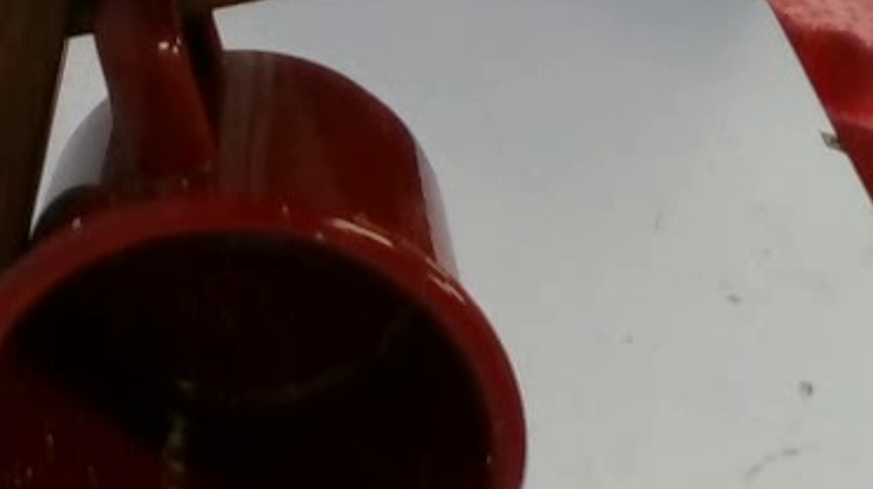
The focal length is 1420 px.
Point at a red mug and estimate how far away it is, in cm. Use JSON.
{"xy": [236, 330], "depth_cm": 32.0}
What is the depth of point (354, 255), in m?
0.221
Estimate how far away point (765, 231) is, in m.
0.569
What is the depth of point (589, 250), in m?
0.518
